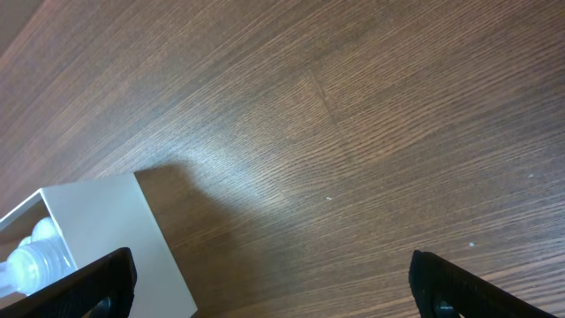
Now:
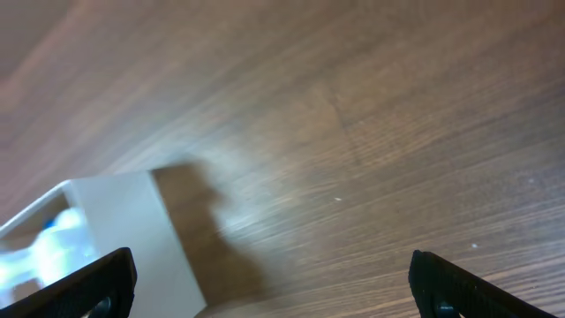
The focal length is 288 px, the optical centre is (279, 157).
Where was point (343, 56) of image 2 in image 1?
[331, 46]
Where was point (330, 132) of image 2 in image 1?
[319, 128]
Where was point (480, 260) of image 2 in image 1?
[478, 259]
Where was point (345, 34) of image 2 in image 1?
[332, 22]
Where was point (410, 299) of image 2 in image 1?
[408, 299]
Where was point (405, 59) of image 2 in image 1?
[397, 48]
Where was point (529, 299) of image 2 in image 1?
[528, 299]
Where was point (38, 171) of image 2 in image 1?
[20, 175]
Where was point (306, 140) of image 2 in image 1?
[294, 137]
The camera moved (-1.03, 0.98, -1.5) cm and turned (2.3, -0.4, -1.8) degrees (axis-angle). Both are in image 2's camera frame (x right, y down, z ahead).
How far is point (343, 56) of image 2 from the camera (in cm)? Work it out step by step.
In image 1: (331, 46)
Lens distortion: small
With the camera's turn undone = (331, 46) rotated by (-2.3, 0.4, 1.8) degrees = (336, 61)
Disparity in x = 336 - 343 = -7 px, too small to triangulate
Estimated depth ≈ 27.5 cm
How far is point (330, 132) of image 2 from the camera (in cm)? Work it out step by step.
In image 1: (319, 128)
Lens distortion: small
With the camera's turn undone = (319, 128) rotated by (-2.3, 0.4, 1.8) degrees = (322, 141)
Disparity in y = 141 - 132 = 9 px, too small to triangulate
Estimated depth ≈ 28.3 cm
